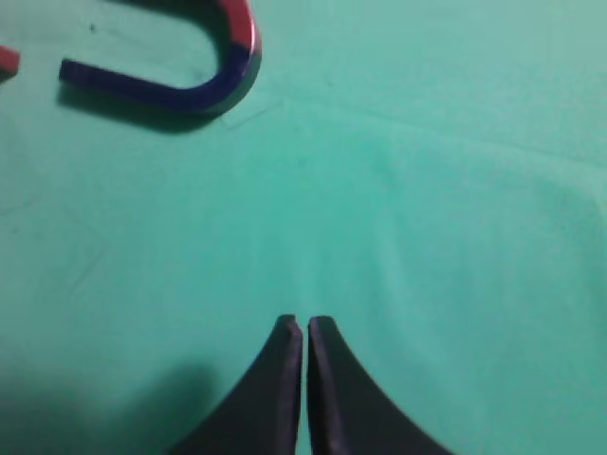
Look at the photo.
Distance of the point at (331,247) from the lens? About 24.1 centimeters.
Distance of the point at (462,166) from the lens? About 23.6 centimeters.
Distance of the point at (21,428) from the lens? About 25.3 centimeters.
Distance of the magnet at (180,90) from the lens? About 22.7 centimeters.
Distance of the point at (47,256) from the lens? About 24.4 centimeters.
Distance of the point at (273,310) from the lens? About 24.6 centimeters.
